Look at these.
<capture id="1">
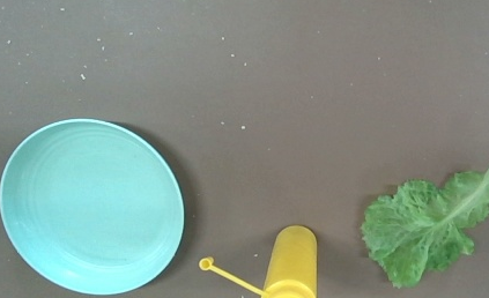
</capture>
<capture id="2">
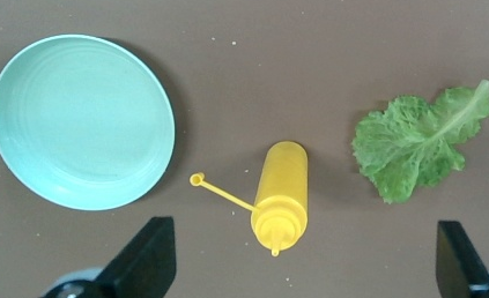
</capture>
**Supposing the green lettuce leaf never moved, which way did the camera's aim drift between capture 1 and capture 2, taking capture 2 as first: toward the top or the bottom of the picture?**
the top

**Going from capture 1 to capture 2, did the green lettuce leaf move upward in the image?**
yes

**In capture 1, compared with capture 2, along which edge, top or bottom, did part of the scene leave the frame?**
bottom

